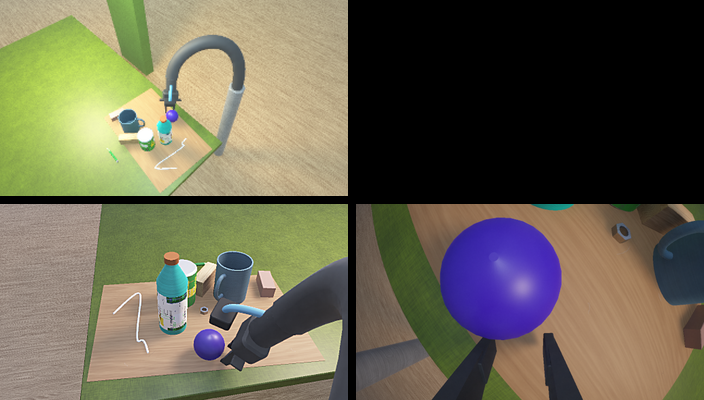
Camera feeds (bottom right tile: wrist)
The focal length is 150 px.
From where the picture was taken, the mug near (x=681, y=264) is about 9.7cm away.
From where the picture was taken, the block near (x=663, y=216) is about 11.2cm away.
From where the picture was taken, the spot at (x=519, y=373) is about 11.2cm away.
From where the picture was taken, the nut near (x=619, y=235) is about 12.5cm away.
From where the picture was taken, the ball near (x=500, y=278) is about 5.1cm away.
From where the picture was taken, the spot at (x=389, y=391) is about 78.7cm away.
